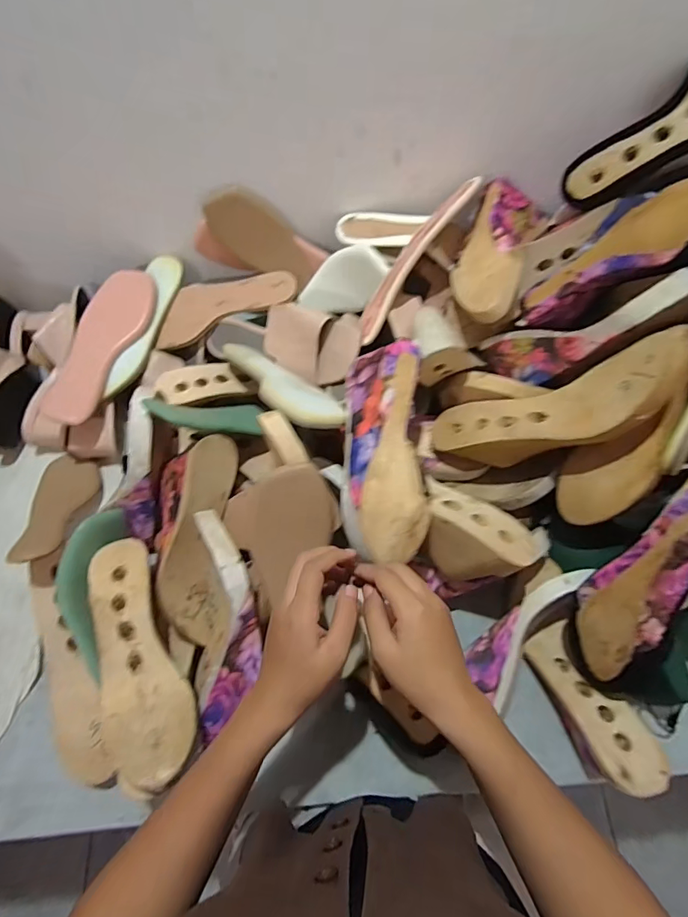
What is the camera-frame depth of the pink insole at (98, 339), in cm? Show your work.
Edge pixels: (145, 272), (52, 420)
Real size across the line of sight: about 23.3 cm
Apparent size = sqrt((145 - 52)^2 + (420 - 272)^2) = 175 px
Focal length: about 460 px
Distance = focal length * real size / apparent size = 460 * 23.3 / 175 = 61.2 cm
